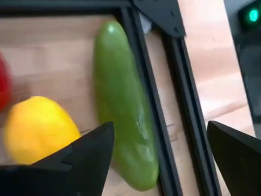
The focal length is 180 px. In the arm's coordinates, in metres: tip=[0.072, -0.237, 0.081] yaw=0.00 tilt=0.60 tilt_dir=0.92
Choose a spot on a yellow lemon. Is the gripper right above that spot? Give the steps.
Yellow lemon: pixel (38, 128)
Where the gripper would land: (134, 125)
Offset right in the picture ~ -0.075 m
Offset up in the picture ~ -0.001 m
Picture right, in the arm's axes = (cos(yaw), sin(yaw)) = (cos(0.00), sin(0.00)) = (1.000, 0.000)
Picture up, in the arm's axes = (-sin(yaw), cos(yaw)) = (0.000, 1.000)
Move = offset right * picture right + offset up * picture up = -0.075 * (1.000, 0.000) + (-0.001) * (0.000, 1.000) = (-0.075, -0.001) m
Goal = tip + move = (0.072, -0.237) + (-0.075, -0.001) = (-0.003, -0.238) m
Distance to move = sqrt((-0.075)**2 + (-0.001)**2) = 0.075 m
Lined up (within 0.02 m)? 0.075 >= 0.02, so no
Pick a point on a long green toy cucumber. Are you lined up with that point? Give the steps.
Long green toy cucumber: pixel (122, 98)
Where the gripper would land: (134, 125)
Offset right in the picture ~ -0.011 m
Offset up in the picture ~ 0.025 m
Picture right, in the arm's axes = (cos(yaw), sin(yaw)) = (cos(0.00), sin(0.00)) = (1.000, 0.000)
Picture up, in the arm's axes = (-sin(yaw), cos(yaw)) = (0.000, 1.000)
Move = offset right * picture right + offset up * picture up = -0.011 * (1.000, 0.000) + 0.025 * (0.000, 1.000) = (-0.011, 0.025) m
Goal = tip + move = (0.072, -0.237) + (-0.011, 0.025) = (0.061, -0.212) m
Distance to move = sqrt((-0.011)**2 + 0.025**2) = 0.027 m
Lined up (within 0.02 m)? 0.027 >= 0.02, so no
